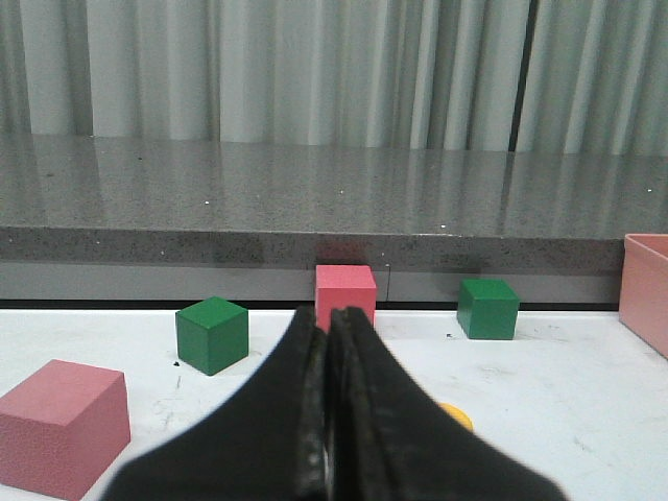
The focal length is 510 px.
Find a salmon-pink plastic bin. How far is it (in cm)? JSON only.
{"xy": [643, 302], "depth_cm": 54.8}
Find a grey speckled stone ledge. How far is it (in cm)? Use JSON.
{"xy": [430, 218], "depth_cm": 63.9}
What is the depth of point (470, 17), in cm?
111.7
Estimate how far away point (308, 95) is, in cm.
114.2
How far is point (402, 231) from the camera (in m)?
0.584
